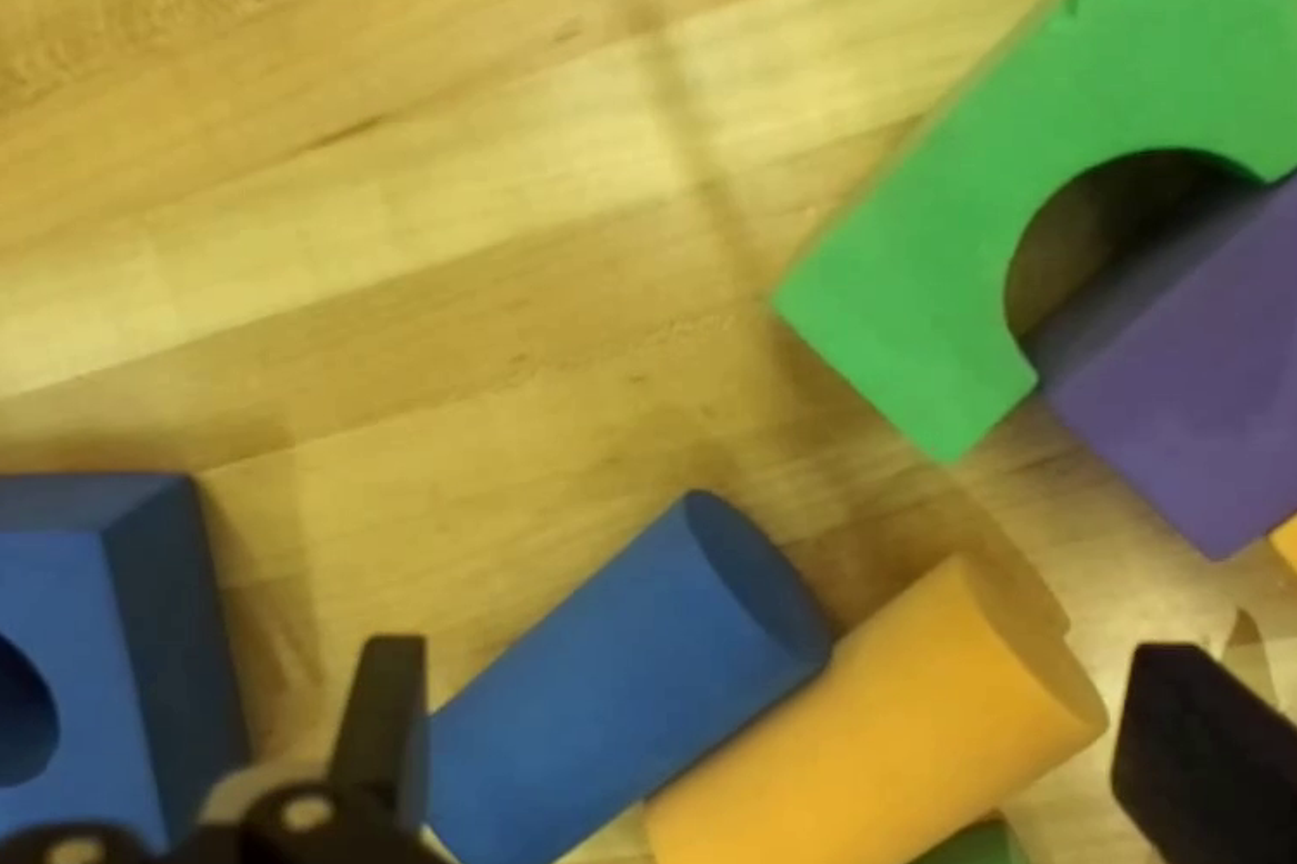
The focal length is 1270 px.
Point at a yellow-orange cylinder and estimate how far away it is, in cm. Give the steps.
Location: (855, 764)
Edges: (815, 680), (932, 847)
Span in pixels = √((932 - 815)² + (847 - 680)²) = 204 px
Actual span ≈ 3.4 cm
Distance from the camera = focal length × actual span / span in pixels = 1270 × 3.4 / 204 = 21.2 cm
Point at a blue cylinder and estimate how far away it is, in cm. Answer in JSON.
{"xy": [612, 686], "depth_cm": 21.9}
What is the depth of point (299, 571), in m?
0.27
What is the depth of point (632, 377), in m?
0.24
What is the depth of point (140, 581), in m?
0.25
